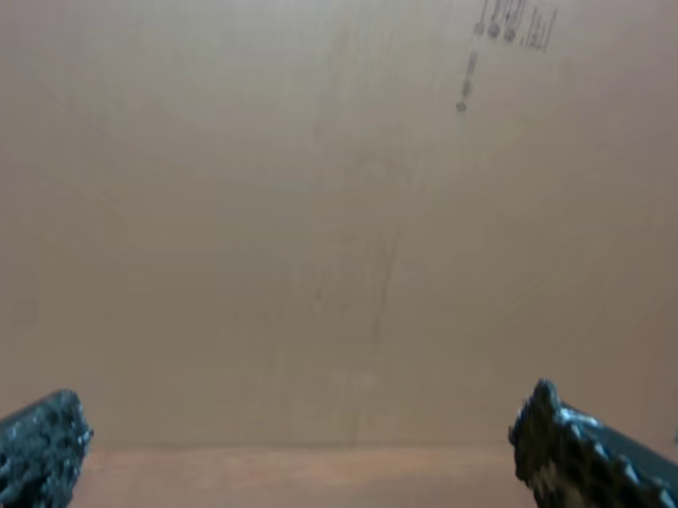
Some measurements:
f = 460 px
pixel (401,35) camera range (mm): 585
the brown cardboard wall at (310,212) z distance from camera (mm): 610
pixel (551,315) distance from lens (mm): 764
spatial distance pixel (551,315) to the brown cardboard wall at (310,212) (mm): 441
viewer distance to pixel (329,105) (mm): 582
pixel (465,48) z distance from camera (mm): 614
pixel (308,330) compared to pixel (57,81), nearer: pixel (57,81)
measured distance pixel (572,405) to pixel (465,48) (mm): 628
